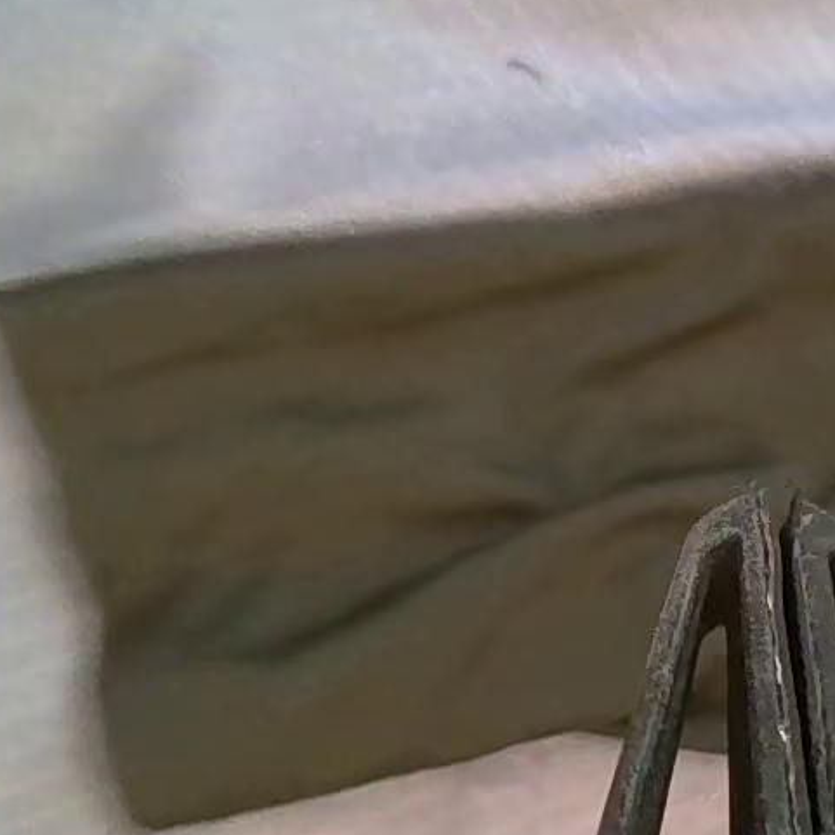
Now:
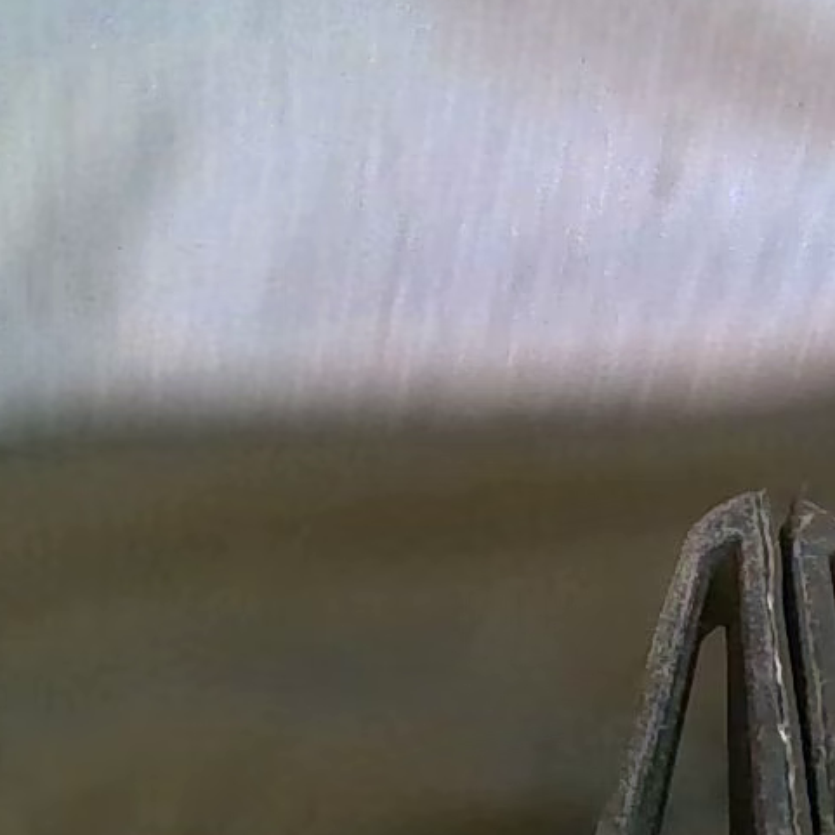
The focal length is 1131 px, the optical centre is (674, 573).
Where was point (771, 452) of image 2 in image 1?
[616, 245]
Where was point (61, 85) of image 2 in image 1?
[110, 36]
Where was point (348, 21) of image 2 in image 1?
out of view
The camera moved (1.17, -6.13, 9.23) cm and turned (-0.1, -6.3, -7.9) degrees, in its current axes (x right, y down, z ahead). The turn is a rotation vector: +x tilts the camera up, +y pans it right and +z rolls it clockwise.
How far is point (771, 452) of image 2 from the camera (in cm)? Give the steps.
Match in image 1: (616, 245)
Lens distortion: small
With the camera's turn undone = (616, 245) rotated by (0.1, 6.3, 7.9) degrees = (786, 246)
Parallax in y = 246 - 452 = -206 px
Pixels from centre = 246 - 573 = -327 px
Depth = (focal length · move down - pixels from centre · move ahead) / parallax = (1131 · (-6.13) - (-327) · 9.23) / (-206) = (-6933.03 - (-3018.21)) / (-206) = -3914.82 / (-206) = 19.0 cm
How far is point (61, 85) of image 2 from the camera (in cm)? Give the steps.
Match in image 1: (110, 36)
Lens distortion: small
With the camera's turn undone = (110, 36) rotated by (0.1, 6.3, 7.9) degrees = (331, -4)
Parallax in x = 331 - 61 = 270 px
Pixels from centre = 331 - 674 = -343 px
Depth = (focal length · move right - pixels from centre · move ahead) / parallax = (1131 · 1.17 - (-343) · 9.23) / 270 = (1323.27 - (-3165.89)) / 270 = 4489.16 / 270 = 16.6 cm
